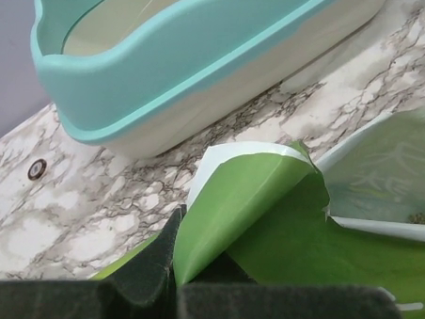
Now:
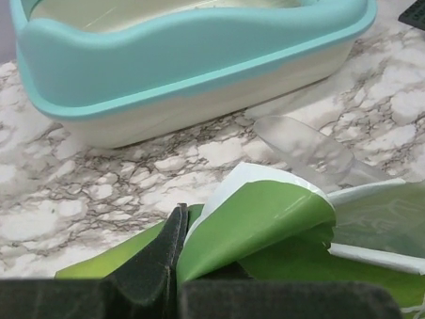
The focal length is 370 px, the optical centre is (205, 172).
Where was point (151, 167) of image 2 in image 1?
[192, 168]
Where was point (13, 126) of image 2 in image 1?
[72, 154]
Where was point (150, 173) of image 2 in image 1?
[192, 174]
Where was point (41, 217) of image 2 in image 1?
[102, 236]
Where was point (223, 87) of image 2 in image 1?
[241, 69]
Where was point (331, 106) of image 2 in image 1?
[379, 54]
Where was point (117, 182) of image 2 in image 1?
[162, 189]
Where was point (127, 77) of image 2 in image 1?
[138, 87]
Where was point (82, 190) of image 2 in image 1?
[133, 204]
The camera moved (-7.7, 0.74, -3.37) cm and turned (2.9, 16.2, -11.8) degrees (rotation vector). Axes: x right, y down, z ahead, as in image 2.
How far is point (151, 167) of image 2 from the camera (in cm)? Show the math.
Match in image 1: (192, 168)
Lens distortion: small
With the camera's turn undone = (192, 168) rotated by (-2.9, -16.2, 11.8) degrees = (83, 173)
Shift in x = 83 - 151 = -68 px
Pixels from centre = 83 - 205 = -122 px
Depth = (focal length * move right - pixels from centre * move ahead) / shift = (370 * (-7.7) - (-122) * (-3.37)) / (-68) = (-2849 - 411.14) / (-68) = -3260.14 / (-68) = 47.9 cm
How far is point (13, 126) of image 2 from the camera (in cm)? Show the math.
Match in image 1: (72, 154)
Lens distortion: small
With the camera's turn undone = (72, 154) rotated by (-2.9, -16.2, 11.8) degrees = (-56, 128)
Shift in x = -56 - 13 = -69 px
Pixels from centre = -56 - 205 = -261 px
Depth = (focal length * move right - pixels from centre * move ahead) / shift = (370 * (-7.7) - (-261) * (-3.37)) / (-69) = (-2849 - 879.57) / (-69) = -3728.57 / (-69) = 54.0 cm
